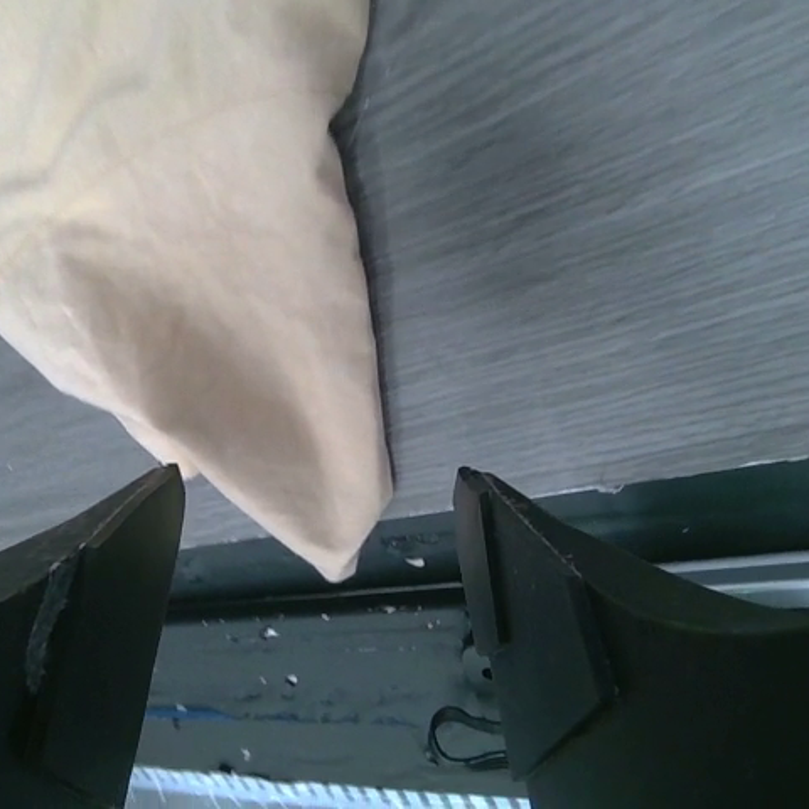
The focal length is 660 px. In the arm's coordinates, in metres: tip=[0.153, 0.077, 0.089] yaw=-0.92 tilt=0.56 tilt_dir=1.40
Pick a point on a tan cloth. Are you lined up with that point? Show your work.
Tan cloth: at (105, 177)
Spot straight below the gripper: (414, 362)
Gap right in the picture ≈ -0.101 m
Gap up in the picture ≈ 0.052 m
Picture right, in the arm's axes = (cos(yaw), sin(yaw)) = (cos(-0.92), sin(-0.92)) = (0.606, -0.796)
Picture up, in the arm's axes = (-sin(yaw), cos(yaw)) = (0.796, 0.606)
Move = gap right × picture right + gap up × picture up = -0.101 × (0.606, -0.796) + 0.052 × (0.796, 0.606) = (-0.020, 0.112) m
New position = tip + move = (0.153, 0.077) + (-0.020, 0.112) = (0.133, 0.189) m
Length of the move = √((-0.020)² + 0.112²) = 0.114 m
Lined up (within 0.02 m)? 0.114 ≥ 0.02, so no
